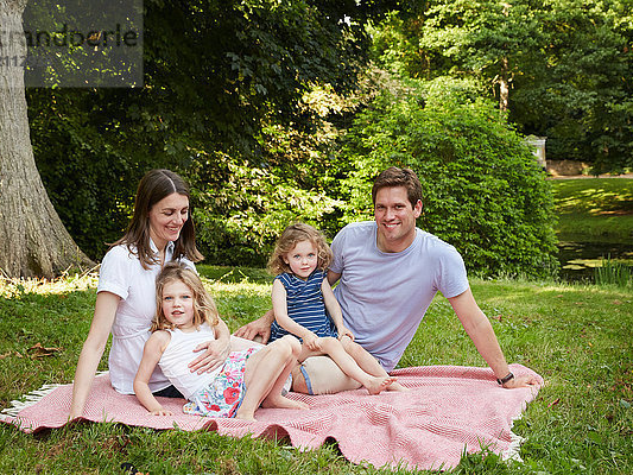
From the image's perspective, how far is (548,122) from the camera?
33.6 metres

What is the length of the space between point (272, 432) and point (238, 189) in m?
9.71

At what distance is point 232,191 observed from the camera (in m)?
12.4

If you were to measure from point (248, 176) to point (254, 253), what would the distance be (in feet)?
5.01

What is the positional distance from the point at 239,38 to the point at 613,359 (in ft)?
18.2

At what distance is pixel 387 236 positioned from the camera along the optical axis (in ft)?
12.8

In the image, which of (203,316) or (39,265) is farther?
(39,265)

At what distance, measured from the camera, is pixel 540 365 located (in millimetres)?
4782

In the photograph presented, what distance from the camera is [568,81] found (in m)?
28.8

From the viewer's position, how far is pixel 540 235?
1320 centimetres

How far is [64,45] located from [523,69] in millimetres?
23293

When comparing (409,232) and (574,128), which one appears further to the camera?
(574,128)

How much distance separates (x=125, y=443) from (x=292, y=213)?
989cm

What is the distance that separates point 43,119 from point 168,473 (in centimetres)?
841

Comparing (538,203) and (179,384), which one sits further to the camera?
(538,203)

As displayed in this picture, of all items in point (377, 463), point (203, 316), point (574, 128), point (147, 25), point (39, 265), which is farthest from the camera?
point (574, 128)

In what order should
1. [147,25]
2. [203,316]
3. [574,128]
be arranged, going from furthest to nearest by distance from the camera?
[574,128] > [147,25] > [203,316]

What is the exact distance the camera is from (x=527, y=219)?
526 inches

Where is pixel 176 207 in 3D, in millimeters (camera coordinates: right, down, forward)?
(-746, -161, 3407)

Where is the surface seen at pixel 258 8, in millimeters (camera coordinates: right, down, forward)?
(-735, -2889, 8083)

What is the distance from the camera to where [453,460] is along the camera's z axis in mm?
2885

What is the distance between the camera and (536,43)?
83.8 feet

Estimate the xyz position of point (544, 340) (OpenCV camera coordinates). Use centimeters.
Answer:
(200, 90, 560)
